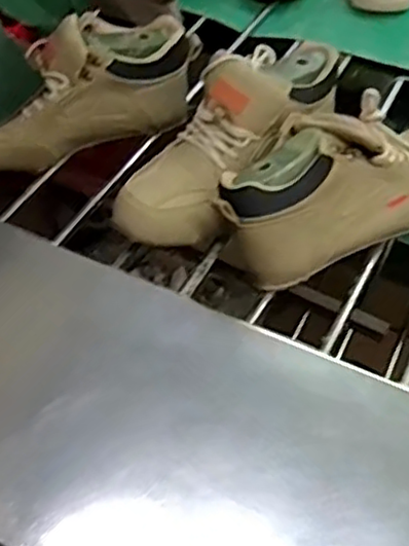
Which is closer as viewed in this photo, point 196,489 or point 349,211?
point 196,489

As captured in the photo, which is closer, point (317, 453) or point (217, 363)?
point (317, 453)

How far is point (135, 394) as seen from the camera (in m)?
0.537

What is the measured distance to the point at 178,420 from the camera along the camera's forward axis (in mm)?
525

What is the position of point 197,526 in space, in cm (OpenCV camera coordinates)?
(-0.4, 17.0, 47.4)

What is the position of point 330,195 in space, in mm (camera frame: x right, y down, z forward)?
(110, -67, 603)

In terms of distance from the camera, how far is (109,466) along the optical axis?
50.0cm

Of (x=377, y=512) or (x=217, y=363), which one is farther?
(x=217, y=363)

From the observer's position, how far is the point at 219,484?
0.493 meters

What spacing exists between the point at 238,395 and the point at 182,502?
3.63 inches

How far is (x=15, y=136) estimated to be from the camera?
0.691 meters

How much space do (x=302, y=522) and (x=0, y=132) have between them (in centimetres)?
46.2

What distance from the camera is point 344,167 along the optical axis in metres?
0.603

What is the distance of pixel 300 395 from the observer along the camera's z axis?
0.533 meters

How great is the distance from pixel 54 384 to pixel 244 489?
16.5 centimetres

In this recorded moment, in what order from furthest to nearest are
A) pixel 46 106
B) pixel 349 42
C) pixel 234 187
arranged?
pixel 349 42
pixel 46 106
pixel 234 187

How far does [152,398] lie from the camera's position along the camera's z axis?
0.535m

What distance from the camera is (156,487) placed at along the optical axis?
0.491 m

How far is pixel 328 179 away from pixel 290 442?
226 mm

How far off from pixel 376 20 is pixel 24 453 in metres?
0.718

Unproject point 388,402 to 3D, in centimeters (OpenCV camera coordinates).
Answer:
(13.9, 9.7, 52.6)

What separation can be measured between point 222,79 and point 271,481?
36.2 centimetres

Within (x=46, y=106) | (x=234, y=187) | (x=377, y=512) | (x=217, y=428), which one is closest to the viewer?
(x=377, y=512)
